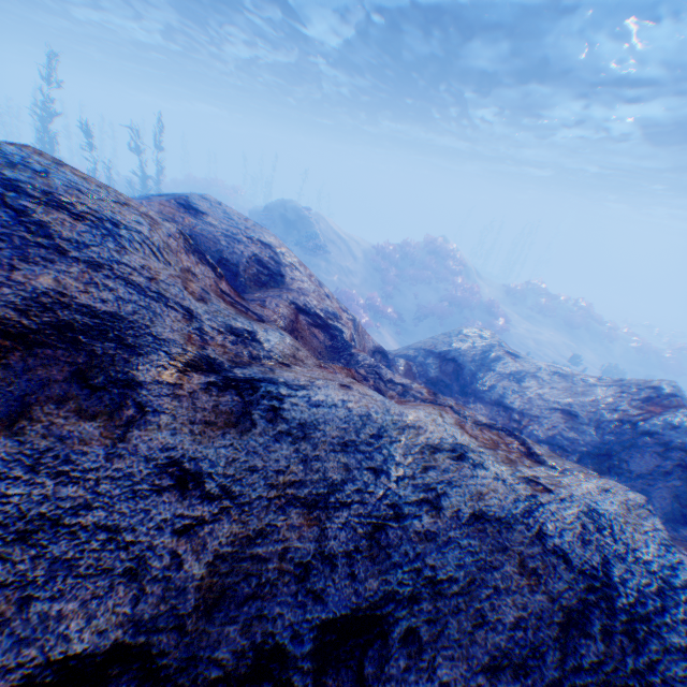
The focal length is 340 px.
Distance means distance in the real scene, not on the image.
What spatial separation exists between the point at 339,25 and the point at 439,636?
2121 cm

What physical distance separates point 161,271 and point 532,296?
2683 centimetres

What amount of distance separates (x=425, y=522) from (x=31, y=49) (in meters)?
61.0

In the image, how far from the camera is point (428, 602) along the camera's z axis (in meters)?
1.88

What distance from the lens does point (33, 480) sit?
1509 millimetres

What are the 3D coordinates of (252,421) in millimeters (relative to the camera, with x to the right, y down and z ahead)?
(-577, 495, 2186)

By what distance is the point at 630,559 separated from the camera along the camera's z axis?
2.06m

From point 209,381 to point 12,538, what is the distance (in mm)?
1101

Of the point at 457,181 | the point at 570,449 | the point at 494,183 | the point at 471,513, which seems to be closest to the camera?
the point at 471,513

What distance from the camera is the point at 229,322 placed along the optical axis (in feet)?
9.01

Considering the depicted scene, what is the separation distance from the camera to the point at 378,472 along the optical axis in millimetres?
2297

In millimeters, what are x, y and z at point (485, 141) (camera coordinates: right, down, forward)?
(12415, -17663, 29984)

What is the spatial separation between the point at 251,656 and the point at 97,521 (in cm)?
96

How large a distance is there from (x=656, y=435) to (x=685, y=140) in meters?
24.2

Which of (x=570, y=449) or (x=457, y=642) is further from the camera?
(x=570, y=449)

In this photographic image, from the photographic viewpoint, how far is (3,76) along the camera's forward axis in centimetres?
7531

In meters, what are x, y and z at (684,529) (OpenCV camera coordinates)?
(3.91, 2.13, 3.94)

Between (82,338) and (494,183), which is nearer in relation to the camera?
(82,338)

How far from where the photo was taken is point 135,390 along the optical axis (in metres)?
1.97

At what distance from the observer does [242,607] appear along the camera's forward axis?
1.70m

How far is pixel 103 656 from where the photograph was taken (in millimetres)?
1379

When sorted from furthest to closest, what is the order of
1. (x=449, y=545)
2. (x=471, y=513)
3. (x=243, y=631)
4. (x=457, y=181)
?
(x=457, y=181) → (x=471, y=513) → (x=449, y=545) → (x=243, y=631)
